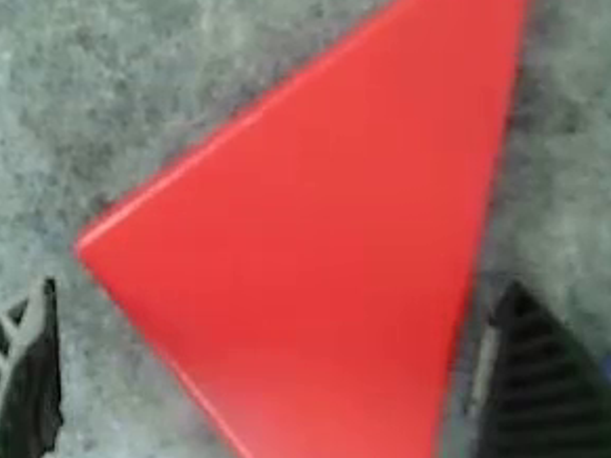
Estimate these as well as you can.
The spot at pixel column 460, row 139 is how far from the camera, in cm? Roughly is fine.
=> 11 centimetres
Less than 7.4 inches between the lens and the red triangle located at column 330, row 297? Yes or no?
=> Yes
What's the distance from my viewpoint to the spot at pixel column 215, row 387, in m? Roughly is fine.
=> 0.12 metres
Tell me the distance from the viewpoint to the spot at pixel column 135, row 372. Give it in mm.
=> 128 millimetres
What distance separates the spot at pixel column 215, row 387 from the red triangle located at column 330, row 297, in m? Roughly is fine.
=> 0.02 metres
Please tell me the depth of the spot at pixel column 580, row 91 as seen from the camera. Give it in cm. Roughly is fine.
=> 12 centimetres
